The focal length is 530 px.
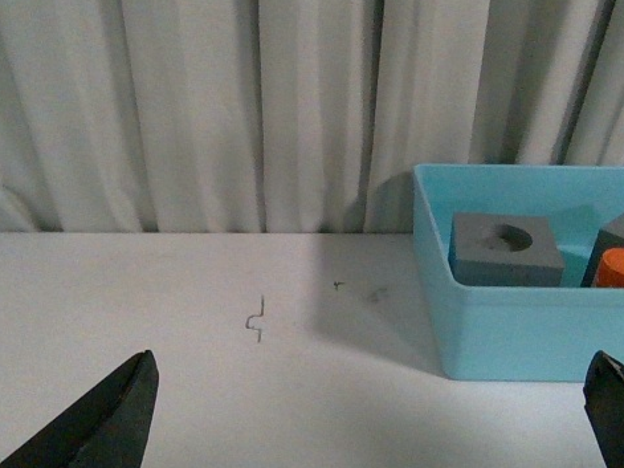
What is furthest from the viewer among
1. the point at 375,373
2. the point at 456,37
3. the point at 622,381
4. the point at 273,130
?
the point at 273,130

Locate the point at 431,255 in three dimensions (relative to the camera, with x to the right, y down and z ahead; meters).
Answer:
(0.112, 0.020, 0.496)

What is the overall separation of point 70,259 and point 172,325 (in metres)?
0.184

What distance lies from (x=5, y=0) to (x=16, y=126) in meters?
0.138

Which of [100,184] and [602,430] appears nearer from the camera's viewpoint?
[602,430]

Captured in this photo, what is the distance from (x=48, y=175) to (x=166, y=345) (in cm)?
26.8

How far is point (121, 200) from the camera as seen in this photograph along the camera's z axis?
0.636 metres

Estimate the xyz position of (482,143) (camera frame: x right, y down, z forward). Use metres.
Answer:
(0.196, -0.103, 0.607)

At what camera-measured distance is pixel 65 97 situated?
0.557 metres

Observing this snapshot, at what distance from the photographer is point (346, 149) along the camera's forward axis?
0.597 metres

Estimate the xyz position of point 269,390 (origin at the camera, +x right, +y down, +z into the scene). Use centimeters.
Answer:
(-3.6, 13.1, 44.2)

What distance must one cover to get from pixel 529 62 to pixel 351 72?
190 mm

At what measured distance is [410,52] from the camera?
0.525 m

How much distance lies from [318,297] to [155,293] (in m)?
0.172

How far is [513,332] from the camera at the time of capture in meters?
0.411

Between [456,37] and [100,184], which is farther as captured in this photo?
[100,184]

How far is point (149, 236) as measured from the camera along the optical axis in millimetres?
656

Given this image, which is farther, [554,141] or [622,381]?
[554,141]

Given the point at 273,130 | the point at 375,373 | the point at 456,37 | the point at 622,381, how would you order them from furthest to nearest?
the point at 273,130
the point at 456,37
the point at 375,373
the point at 622,381

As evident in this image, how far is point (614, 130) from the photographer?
0.582 meters

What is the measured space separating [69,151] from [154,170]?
9.4 centimetres

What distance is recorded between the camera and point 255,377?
0.455m

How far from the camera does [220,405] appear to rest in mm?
429
